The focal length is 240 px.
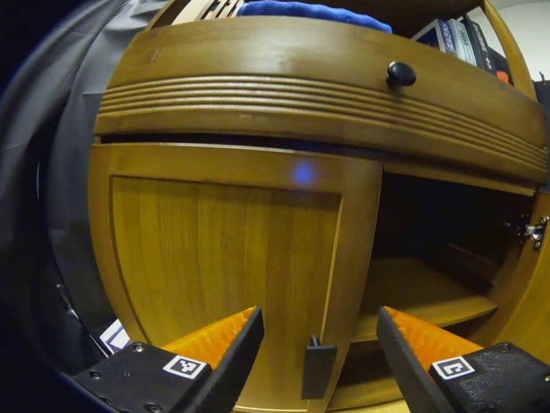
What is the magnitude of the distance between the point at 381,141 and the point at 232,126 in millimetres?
114

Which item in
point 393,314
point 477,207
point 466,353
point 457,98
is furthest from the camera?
point 477,207

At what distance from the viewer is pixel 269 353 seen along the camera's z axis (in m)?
0.221

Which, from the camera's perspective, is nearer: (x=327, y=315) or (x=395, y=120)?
(x=395, y=120)

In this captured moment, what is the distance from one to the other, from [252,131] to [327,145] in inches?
2.27

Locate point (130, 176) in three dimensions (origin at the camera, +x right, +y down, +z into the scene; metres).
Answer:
(-0.127, -0.028, 0.175)

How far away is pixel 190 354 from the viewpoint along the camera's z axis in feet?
0.284

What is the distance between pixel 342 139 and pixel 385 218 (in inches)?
16.60

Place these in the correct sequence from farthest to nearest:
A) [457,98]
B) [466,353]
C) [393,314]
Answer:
[457,98] → [393,314] → [466,353]

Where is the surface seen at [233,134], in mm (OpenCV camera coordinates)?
(-33, -61, 170)

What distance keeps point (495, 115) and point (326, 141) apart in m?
0.197

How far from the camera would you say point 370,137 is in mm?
161

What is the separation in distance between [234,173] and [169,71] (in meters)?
0.123

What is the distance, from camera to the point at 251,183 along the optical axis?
0.571 feet

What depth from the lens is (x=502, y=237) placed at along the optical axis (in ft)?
0.757

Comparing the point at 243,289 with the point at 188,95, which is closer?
the point at 188,95

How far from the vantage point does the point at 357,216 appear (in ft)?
0.587

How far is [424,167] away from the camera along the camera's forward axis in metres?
0.170

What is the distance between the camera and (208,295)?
0.200 m

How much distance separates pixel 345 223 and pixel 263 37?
0.194 metres

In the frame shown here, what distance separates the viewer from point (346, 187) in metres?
0.173

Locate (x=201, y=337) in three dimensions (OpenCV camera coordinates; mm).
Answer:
(-44, 79, 105)
